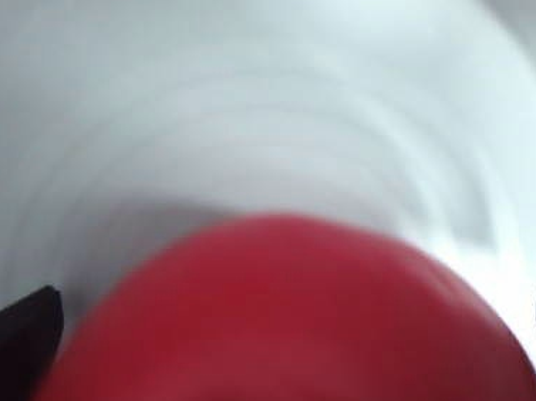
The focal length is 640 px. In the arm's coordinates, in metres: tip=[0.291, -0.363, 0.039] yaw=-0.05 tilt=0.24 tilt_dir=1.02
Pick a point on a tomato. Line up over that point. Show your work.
Tomato: pixel (292, 376)
Spot straight below the gripper: (307, 302)
Error right in the image: about -0.006 m
Error up in the image: about 0.002 m
Image right, in the arm's axes = (cos(yaw), sin(yaw)) = (cos(-0.05), sin(-0.05)) = (0.999, -0.050)
Image up, in the arm's axes = (-sin(yaw), cos(yaw)) = (0.050, 0.999)
Move = error right * image right + error up * image up = -0.006 * (0.999, -0.050) + 0.002 * (0.050, 0.999) = (-0.006, 0.002) m
Goal = tip + move = (0.291, -0.363) + (-0.006, 0.002) = (0.285, -0.361) m
Distance to move = sqrt((-0.006)^2 + 0.002^2) = 0.006 m
Already lined up (within 0.02 m)? 0.006 < 0.02, so yes
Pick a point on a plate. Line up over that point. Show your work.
Plate: pixel (265, 17)
Spot straight below the gripper: (307, 302)
Error right in the image: about -0.007 m
Error up in the image: about 0.054 m
Image right, in the arm's axes = (cos(yaw), sin(yaw)) = (cos(-0.05), sin(-0.05)) = (0.999, -0.050)
Image up, in the arm's axes = (-sin(yaw), cos(yaw)) = (0.050, 0.999)
Move = error right * image right + error up * image up = -0.007 * (0.999, -0.050) + 0.054 * (0.050, 0.999) = (-0.004, 0.054) m
Goal = tip + move = (0.291, -0.363) + (-0.004, 0.054) = (0.287, -0.309) m
Distance to move = sqrt((-0.004)^2 + 0.054^2) = 0.054 m
Already lined up (within 0.02 m)? 0.054 >= 0.02, so no
